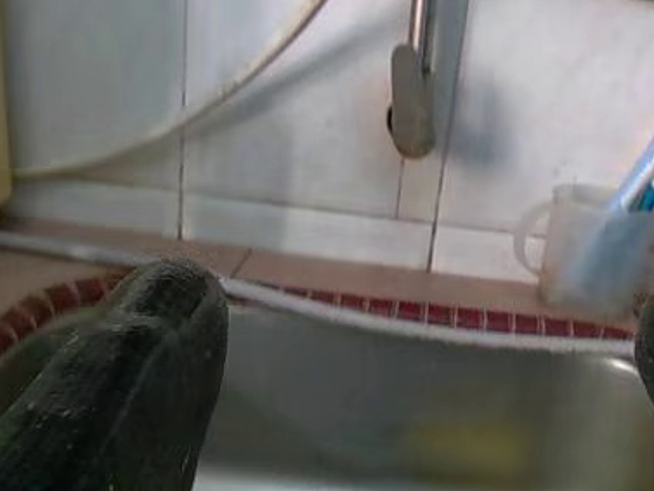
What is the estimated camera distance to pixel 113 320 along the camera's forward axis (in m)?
0.080

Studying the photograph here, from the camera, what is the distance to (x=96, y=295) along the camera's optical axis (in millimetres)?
457

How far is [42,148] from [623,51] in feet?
1.410

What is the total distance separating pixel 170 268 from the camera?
0.097 meters

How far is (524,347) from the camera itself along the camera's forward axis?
1.444 ft

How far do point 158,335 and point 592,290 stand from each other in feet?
1.398

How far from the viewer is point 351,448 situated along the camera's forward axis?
487 mm

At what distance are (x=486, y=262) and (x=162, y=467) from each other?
1.539ft

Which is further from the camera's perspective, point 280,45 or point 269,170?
point 269,170

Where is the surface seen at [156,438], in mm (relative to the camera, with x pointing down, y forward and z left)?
(20, 75, 18)

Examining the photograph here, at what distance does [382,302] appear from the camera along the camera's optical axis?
0.473 m

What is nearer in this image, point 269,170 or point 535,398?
point 535,398

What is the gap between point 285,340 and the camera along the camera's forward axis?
0.466 m

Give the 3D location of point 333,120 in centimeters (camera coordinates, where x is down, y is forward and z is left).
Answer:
(-9.1, 50.9, -0.5)

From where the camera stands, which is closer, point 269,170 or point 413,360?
point 413,360

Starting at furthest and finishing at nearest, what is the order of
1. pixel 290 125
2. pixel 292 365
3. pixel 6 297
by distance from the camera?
pixel 290 125
pixel 292 365
pixel 6 297

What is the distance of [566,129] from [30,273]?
0.378 metres

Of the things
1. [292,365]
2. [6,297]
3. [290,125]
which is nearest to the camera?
[6,297]

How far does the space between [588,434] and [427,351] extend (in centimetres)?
12.1

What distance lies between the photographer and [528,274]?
515 millimetres

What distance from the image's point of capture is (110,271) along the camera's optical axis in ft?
1.564

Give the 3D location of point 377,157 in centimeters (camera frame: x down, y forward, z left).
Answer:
(-6.6, 51.4, -3.7)

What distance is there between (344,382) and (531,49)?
0.870 feet
